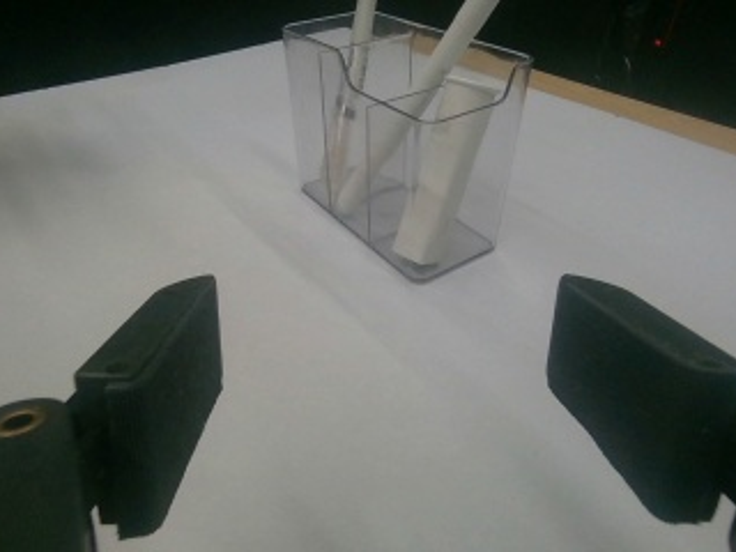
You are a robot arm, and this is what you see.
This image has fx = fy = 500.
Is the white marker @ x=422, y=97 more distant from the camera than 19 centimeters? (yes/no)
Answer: yes
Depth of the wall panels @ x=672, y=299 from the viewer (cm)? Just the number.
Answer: not in frame
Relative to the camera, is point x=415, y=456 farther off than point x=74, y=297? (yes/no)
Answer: no
